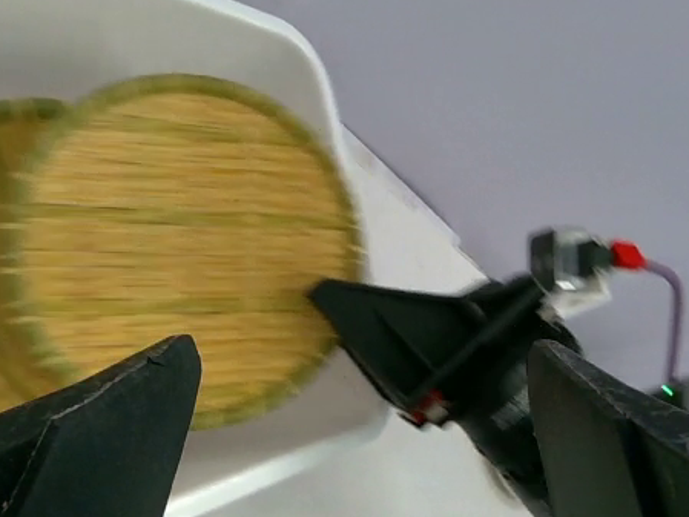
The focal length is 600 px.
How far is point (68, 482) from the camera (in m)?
0.090
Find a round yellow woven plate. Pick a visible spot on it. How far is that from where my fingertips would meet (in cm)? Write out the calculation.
Where the fingertips would meet: pixel (359, 351), depth ≈ 14.9 cm
Round yellow woven plate: pixel (183, 209), depth ≈ 30.4 cm
Ahead = object depth − fingertip depth = 30.4 − 14.9 = 15.5 cm
Right of the fingertips ≈ -9.5 cm
Down from the fingertips ≈ -5.4 cm
Distance = √(ahead² + right² + down²) = √(15.5² + (-9.5)² + (-5.4)²) = 19.0 cm
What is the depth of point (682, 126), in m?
0.646
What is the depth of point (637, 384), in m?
1.039
